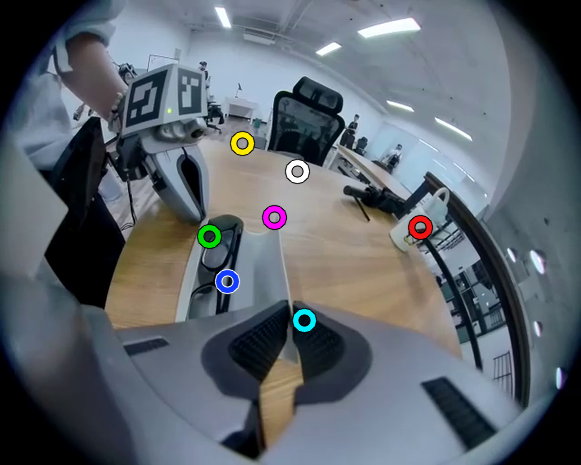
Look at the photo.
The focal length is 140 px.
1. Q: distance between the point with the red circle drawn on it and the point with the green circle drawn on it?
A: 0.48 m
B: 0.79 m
A: 0.48 m
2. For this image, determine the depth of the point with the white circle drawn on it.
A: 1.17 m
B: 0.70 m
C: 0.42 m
C: 0.42 m
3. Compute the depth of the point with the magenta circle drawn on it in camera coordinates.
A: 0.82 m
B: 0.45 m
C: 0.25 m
C: 0.25 m
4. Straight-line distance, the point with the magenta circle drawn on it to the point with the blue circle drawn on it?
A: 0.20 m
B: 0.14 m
B: 0.14 m
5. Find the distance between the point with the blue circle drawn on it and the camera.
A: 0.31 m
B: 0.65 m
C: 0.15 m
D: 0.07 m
C: 0.15 m
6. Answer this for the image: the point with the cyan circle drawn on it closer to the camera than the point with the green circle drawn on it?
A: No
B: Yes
B: Yes
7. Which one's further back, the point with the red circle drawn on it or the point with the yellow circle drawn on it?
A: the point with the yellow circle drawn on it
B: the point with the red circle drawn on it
A: the point with the yellow circle drawn on it
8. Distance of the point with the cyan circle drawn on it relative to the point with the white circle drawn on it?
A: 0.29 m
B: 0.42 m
B: 0.42 m
